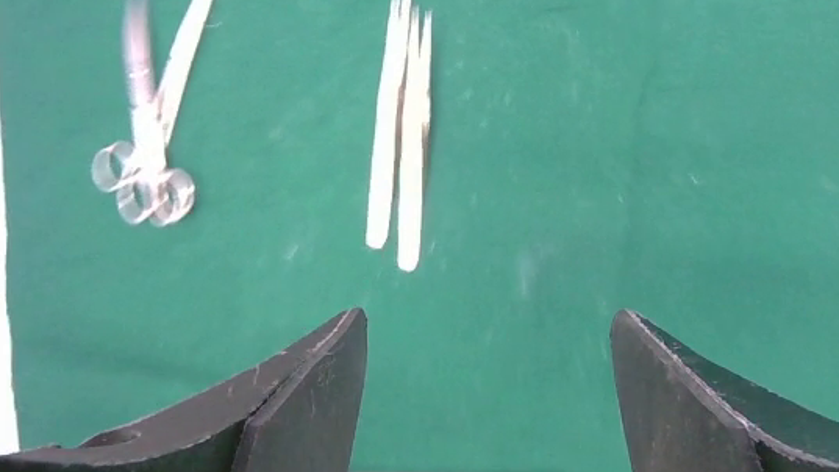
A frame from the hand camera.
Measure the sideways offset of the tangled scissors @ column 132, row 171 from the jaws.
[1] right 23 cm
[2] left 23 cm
2
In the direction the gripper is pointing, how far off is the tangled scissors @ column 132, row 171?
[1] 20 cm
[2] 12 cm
1
